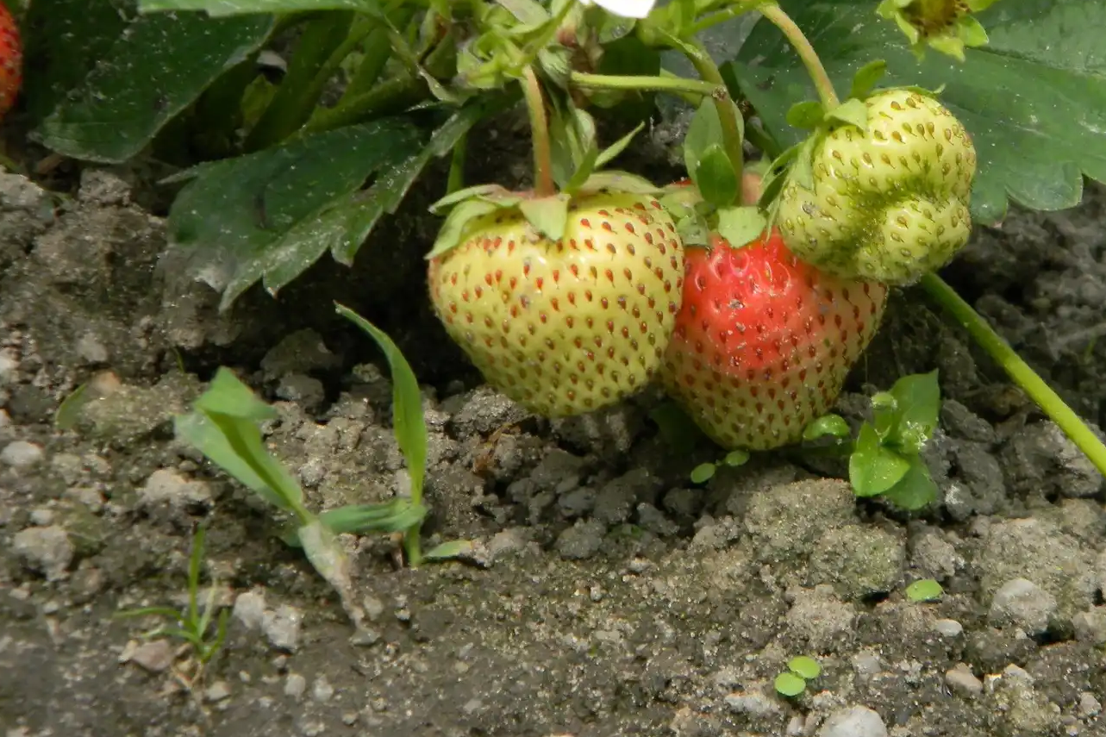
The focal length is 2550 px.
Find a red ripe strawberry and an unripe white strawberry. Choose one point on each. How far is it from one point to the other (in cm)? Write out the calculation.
Red ripe strawberry: at (765, 341), depth ~ 33.9 cm
Unripe white strawberry: at (563, 298), depth ~ 32.1 cm
Gap in the image plane ~ 2.6 cm
Depth gap = 33.9 - 32.1 = 1.8 cm
Total distance = sqrt(gap in the image plane**2 + depth gap**2) = sqrt(2.6**2 + 1.8**2) = 3.2 cm
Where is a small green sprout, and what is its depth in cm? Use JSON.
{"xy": [194, 615], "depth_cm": 31.1}
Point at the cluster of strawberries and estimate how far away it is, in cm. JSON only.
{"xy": [716, 293], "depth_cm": 34.0}
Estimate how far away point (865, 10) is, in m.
0.37
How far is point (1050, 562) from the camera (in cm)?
34.7
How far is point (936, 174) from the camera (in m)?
0.33
